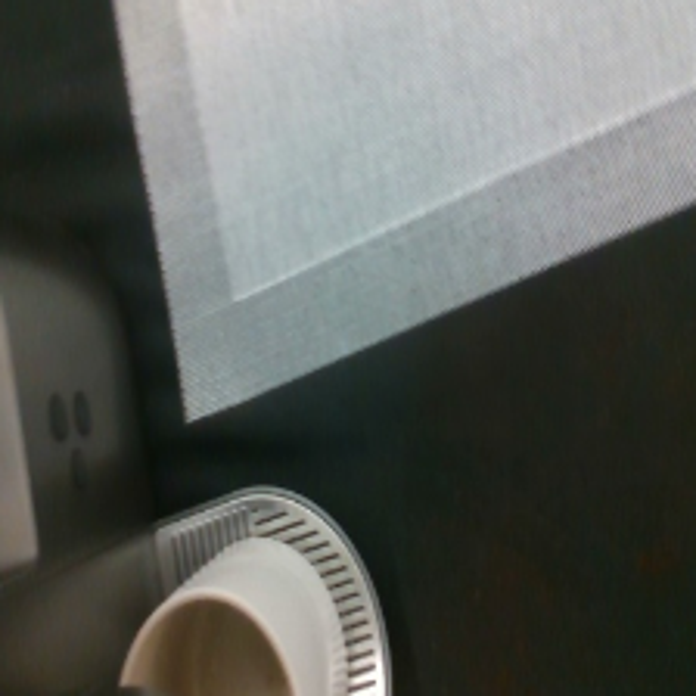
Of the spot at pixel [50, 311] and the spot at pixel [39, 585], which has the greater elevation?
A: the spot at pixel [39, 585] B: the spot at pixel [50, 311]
A
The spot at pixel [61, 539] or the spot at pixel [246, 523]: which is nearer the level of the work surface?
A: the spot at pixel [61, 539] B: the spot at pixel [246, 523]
B
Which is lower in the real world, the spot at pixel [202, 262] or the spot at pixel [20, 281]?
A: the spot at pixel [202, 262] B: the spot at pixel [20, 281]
A
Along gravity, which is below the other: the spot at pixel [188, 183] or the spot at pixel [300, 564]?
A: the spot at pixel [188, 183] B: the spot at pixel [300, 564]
A
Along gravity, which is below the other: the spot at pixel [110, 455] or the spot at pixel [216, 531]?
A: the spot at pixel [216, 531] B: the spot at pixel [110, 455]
A
